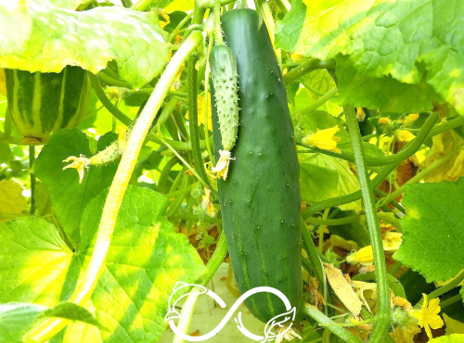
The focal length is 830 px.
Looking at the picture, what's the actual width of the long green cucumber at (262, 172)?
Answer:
Approx. 5.6 cm.
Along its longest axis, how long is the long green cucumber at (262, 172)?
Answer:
Approx. 21.9 cm.
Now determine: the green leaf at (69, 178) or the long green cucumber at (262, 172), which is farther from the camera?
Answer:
The green leaf.
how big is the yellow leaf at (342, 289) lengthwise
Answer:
Approx. 4.8 cm.
